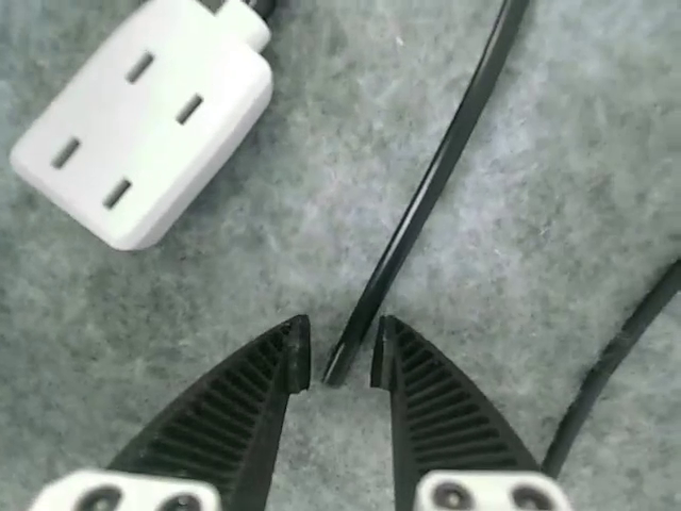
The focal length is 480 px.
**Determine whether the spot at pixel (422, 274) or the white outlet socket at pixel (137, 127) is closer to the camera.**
white outlet socket at pixel (137, 127)

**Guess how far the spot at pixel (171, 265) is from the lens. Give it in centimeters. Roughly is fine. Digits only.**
13

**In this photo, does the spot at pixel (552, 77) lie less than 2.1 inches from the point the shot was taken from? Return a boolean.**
false

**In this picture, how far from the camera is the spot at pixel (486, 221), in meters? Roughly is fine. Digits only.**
0.13

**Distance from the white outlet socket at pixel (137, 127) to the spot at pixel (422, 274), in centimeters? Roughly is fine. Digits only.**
8

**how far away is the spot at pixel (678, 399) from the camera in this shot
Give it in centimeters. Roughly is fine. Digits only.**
13

